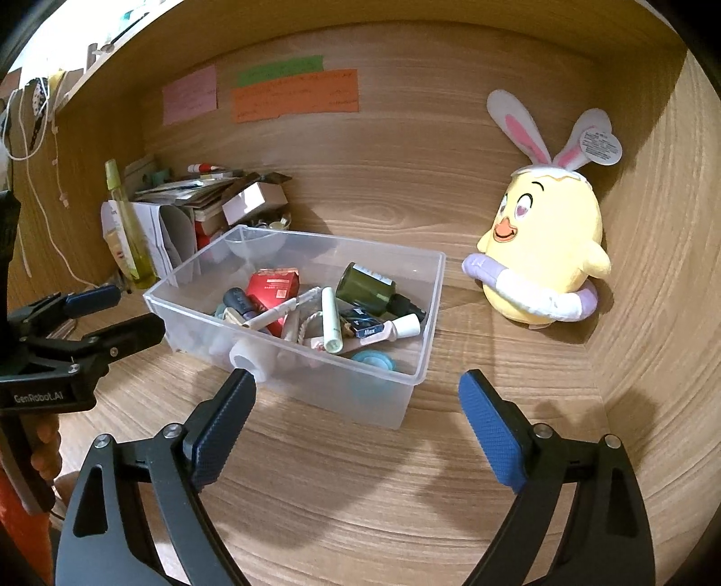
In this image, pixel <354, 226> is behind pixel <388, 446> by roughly 8.9 in.
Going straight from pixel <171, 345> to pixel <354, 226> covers 11.9 in.
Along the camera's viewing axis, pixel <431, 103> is 11.0 in out.
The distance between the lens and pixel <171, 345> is 10.0 in.
